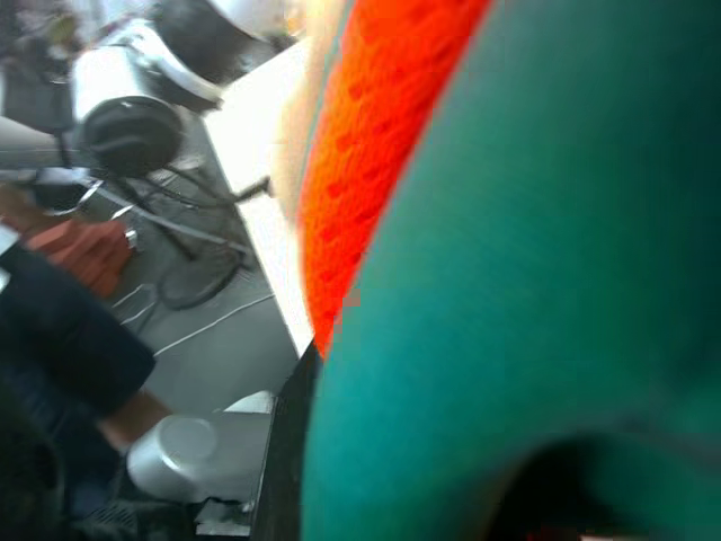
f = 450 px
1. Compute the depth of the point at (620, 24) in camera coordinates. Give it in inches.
From where the picture was taken, the point at (620, 24) is about 1.6in away.
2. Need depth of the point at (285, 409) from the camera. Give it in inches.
The range from the camera to the point at (285, 409) is 2.6in.
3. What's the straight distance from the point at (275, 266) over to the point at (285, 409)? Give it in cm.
The direct distance between the point at (275, 266) and the point at (285, 409) works out to 29.6cm.
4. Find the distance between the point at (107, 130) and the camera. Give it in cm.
Relative to the camera, the point at (107, 130) sits at a depth of 27.2cm.
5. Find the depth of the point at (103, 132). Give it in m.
The z-distance from the camera to the point at (103, 132) is 0.273m.
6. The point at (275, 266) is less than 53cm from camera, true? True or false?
true
